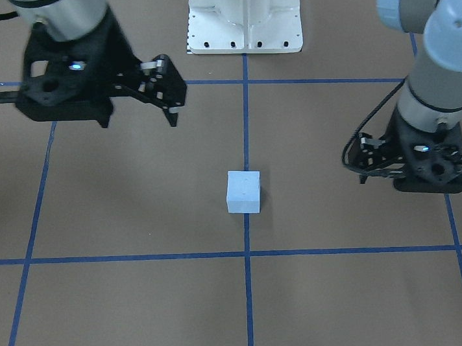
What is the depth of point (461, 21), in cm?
40.1
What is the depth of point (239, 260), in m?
0.825
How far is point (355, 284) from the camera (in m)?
0.819
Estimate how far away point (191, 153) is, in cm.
91.7
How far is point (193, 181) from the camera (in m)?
0.888
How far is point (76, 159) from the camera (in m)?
0.896
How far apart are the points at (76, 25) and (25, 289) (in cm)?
56.8
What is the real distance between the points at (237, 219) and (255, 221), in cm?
3.6
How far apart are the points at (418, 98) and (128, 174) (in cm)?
60.7
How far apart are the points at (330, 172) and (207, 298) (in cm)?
34.9
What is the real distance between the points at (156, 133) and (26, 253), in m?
0.332
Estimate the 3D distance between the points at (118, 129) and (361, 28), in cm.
61.3
